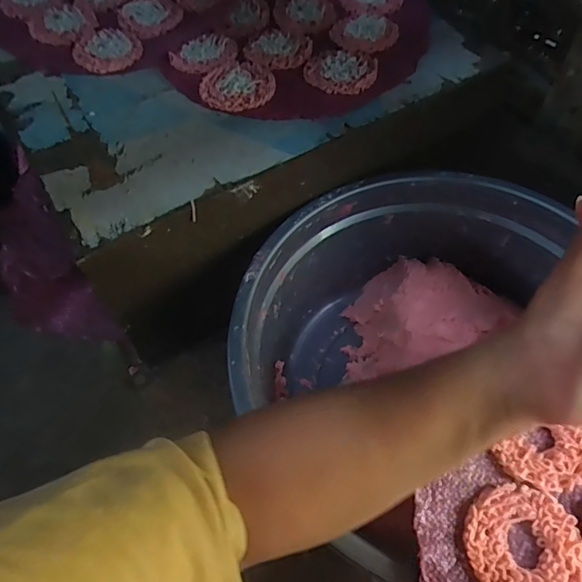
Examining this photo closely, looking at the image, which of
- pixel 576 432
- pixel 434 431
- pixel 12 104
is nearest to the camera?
pixel 434 431

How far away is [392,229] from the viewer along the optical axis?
1.917 ft

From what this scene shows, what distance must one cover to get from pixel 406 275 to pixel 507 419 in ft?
1.169

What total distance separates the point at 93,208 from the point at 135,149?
0.286 feet

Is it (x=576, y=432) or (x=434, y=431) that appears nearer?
(x=434, y=431)

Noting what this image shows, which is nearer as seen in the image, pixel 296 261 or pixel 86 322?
pixel 296 261

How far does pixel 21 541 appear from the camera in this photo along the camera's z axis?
0.597 ft

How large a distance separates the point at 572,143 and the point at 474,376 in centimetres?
47.5

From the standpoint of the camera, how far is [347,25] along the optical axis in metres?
0.565

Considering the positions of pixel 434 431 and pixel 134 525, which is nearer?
pixel 134 525

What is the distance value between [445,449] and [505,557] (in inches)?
5.44

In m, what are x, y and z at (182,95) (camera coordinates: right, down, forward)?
(-0.116, -0.209, 0.507)

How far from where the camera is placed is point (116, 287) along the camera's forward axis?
0.457 metres

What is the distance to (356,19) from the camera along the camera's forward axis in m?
0.569

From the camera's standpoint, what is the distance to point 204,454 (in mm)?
255

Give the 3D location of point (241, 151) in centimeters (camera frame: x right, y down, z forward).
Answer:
(-4.9, -13.9, 47.2)

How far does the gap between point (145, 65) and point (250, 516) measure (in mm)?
498

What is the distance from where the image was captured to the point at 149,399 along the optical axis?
59.3 cm

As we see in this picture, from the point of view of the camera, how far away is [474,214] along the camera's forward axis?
0.555 meters

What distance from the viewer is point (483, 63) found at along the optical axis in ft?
1.764

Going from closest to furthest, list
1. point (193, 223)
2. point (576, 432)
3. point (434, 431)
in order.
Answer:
point (434, 431) < point (576, 432) < point (193, 223)

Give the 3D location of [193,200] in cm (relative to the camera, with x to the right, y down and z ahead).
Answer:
(-8.9, -8.3, 43.2)

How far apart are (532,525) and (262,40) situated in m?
0.547
